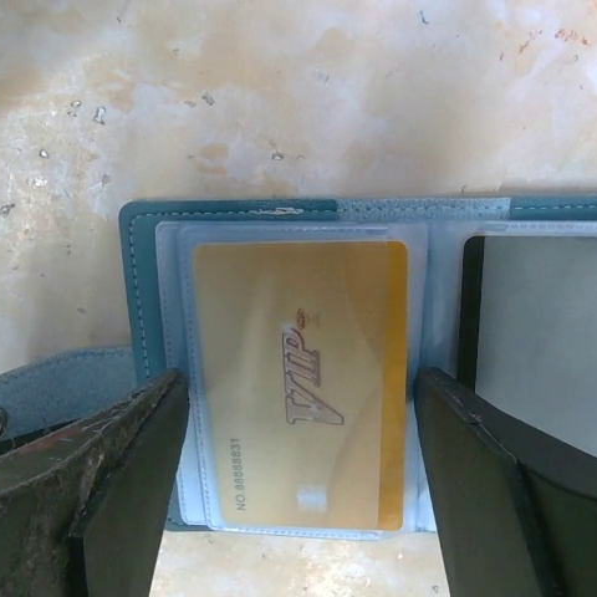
The breadth of the yellow card is about 0.055 metres.
From the yellow card at (302, 301) to the card holder at (171, 229) it is 0.039 metres.
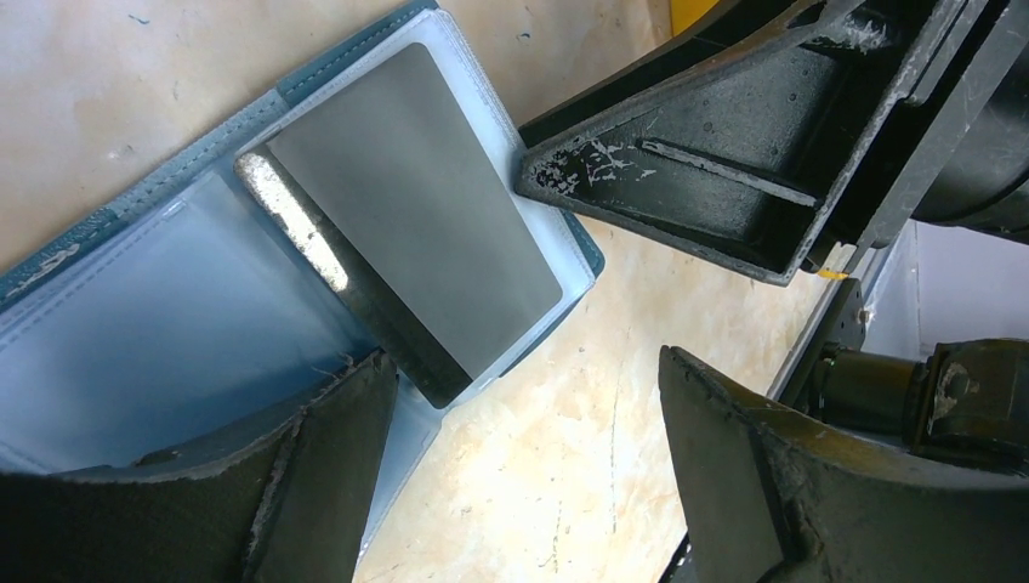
The breadth of the grey credit card is about 0.050 metres.
